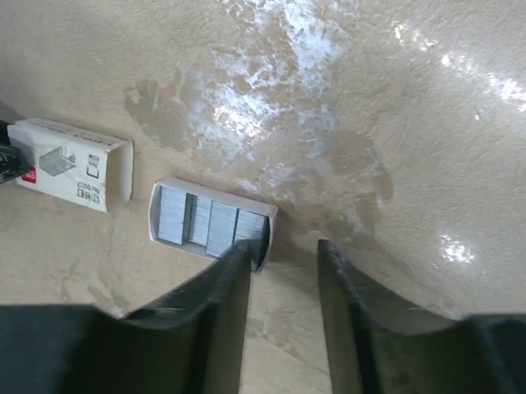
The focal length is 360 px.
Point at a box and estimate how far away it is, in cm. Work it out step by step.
Location: (79, 167)
Edge pixels: (22, 151), (131, 181)
Size in pixels = √((131 − 22)² + (181 − 151)²) = 113 px
True size ≈ 5.2 cm
Distance from the camera = focal length × true size / size in pixels = 360 × 5.2 / 113 = 16.6 cm
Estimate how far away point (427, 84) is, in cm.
12.8
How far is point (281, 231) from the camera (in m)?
0.161
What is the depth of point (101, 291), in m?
0.204
